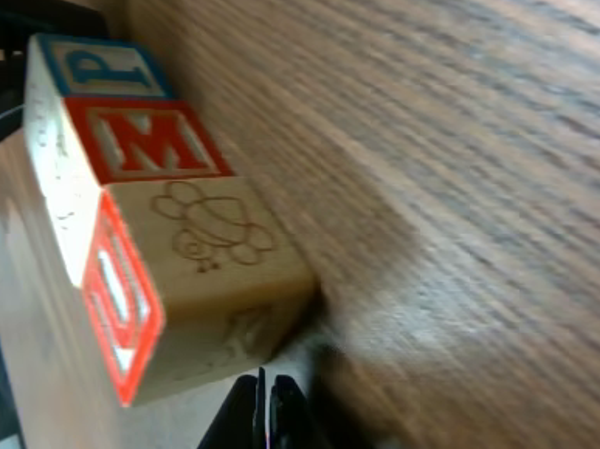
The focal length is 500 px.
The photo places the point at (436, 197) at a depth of 0.070 m.
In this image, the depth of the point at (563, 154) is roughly 0.057 m.
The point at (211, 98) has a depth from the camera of 0.112 m.
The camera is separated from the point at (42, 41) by 0.114 m.
